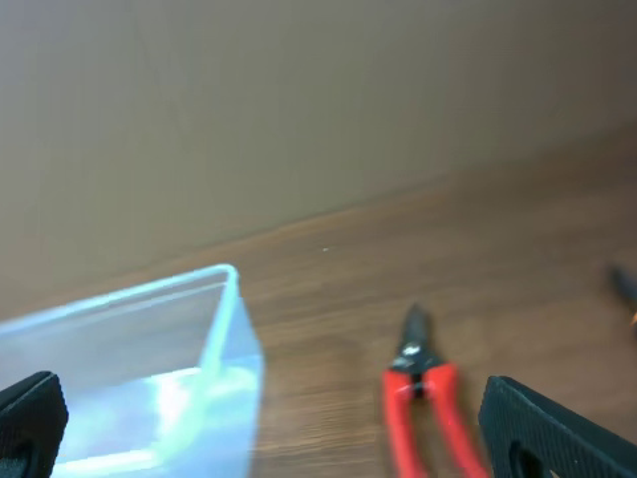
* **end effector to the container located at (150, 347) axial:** 25.2 centimeters
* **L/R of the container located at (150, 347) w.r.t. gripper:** left
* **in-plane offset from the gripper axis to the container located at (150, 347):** left: 11.9 centimeters, down: 19.1 centimeters
